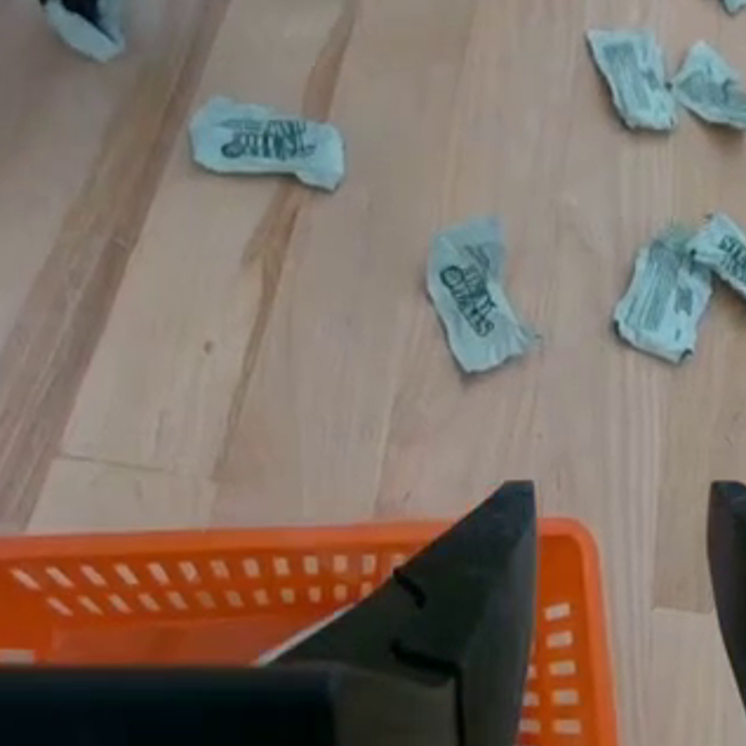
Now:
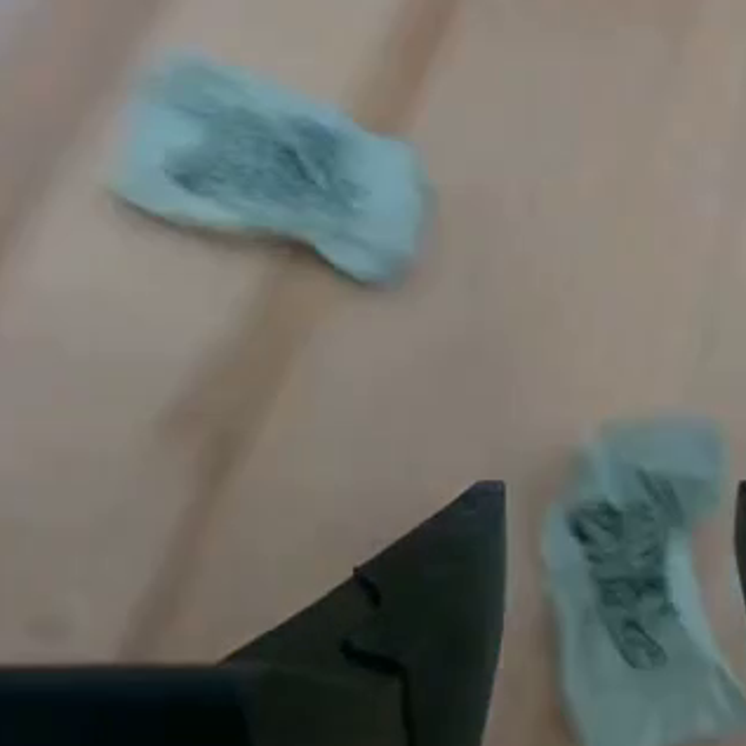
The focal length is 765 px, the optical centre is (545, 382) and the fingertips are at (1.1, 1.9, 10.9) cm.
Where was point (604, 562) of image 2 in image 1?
[458, 291]
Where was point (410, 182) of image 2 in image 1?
[336, 142]
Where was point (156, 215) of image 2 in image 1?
[219, 171]
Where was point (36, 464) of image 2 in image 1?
[188, 285]
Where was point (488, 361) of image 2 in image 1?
[388, 215]
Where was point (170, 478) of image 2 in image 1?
[249, 287]
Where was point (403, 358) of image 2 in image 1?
[347, 220]
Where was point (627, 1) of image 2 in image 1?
[428, 44]
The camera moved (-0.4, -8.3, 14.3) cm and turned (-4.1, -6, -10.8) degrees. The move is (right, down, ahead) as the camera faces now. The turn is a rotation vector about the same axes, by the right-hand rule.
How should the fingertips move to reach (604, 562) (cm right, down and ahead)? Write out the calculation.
In image 1: (458, 291)
Lens distortion: small
With the camera's turn undone = (458, 291) rotated by (4.1, 6, 10.8) degrees = (561, 228)
Shift in y = 228 - 562 = -334 px
Pixels from centre = 228 - 382 = -154 px
Depth = (focal length · move down - pixels from centre · move ahead) / shift = (765 · (-8.3) - (-154) · 14.3) / (-334) = (-6349.5 - (-2202.2)) / (-334) = -4147.3 / (-334) = 12.4 cm
Right of the camera = (x - centre x) · depth / focal length = (604 - 545) · 12.4 / 765 = 1.0 cm
Down from the camera = (y - centre y) · depth / focal length = (562 - 382) · 12.4 / 765 = 2.9 cm
From the fingertips = (right, down, depth) - fingertips = (1.0, 2.9, 12.4) - (1.1, 1.9, 10.9) = (-0.1, 1.0, 1.5) cm
Would closing now pinch that exact spot? maybe
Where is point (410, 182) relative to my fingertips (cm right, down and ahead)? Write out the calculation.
In image 1: (336, 142)
Lens distortion: small
With the camera's turn undone = (336, 142) rotated by (4.1, 6, 10.8) degrees = (469, 58)
Shift in y = 58 - 182 = -124 px
Pixels from centre = 58 - 382 = -324 px
Depth = (focal length · move down - pixels from centre · move ahead) / shift = (765 · (-8.3) - (-324) · 14.3) / (-124) = (-6349.5 - (-4633.2)) / (-124) = -1716.3 / (-124) = 13.8 cm
Right of the camera = (x - centre x) · depth / focal length = (410 - 545) · 13.8 / 765 = -2.4 cm
Down from the camera = (y - centre y) · depth / focal length = (182 - 382) · 13.8 / 765 = -3.6 cm
From the fingertips = (right, down, depth) - fingertips = (-2.4, -3.6, 13.8) - (1.1, 1.9, 10.9) = (-3.5, -5.5, 2.9) cm
Would closing now pinch that exact spot? no
